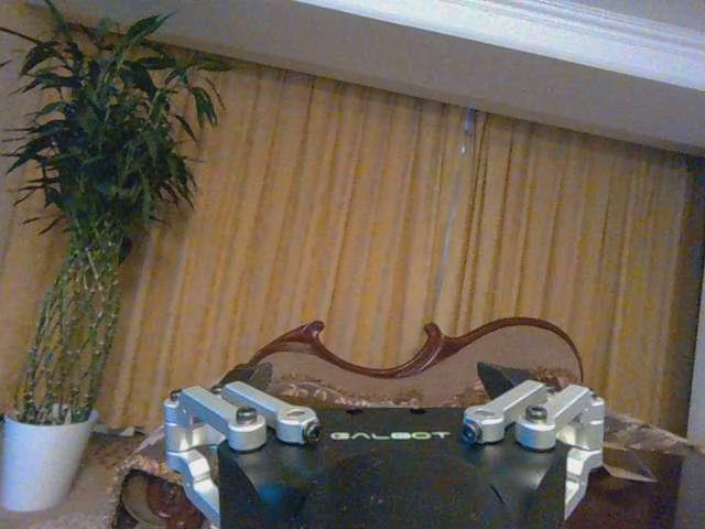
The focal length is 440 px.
depth to the point at (269, 107) (feet): 8.6
viewer distance to the point at (294, 19) (feet): 6.6
nearer to lens (the point at (473, 336) / the point at (206, 196)): point at (473, 336)
the point at (110, 334) depth (feet): 6.3
range the point at (473, 336) to the point at (269, 107) (feet): 5.8
